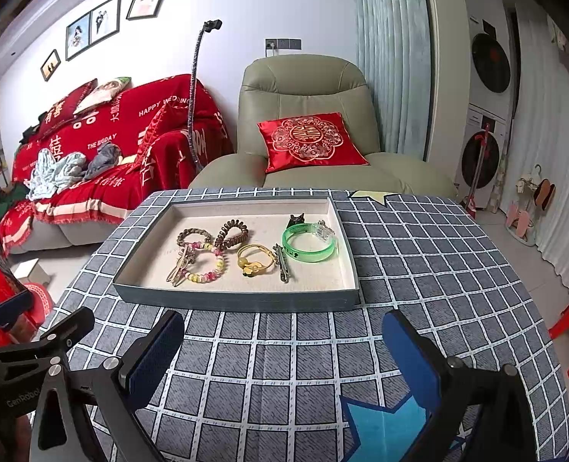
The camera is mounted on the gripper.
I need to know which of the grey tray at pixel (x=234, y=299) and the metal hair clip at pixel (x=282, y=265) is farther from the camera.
the metal hair clip
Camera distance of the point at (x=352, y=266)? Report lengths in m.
0.252m
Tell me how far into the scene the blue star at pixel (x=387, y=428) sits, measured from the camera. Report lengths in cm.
12.9cm
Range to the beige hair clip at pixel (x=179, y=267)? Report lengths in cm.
28.3cm
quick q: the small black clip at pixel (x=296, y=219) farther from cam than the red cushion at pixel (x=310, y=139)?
nope
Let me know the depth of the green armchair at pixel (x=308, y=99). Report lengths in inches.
44.3in
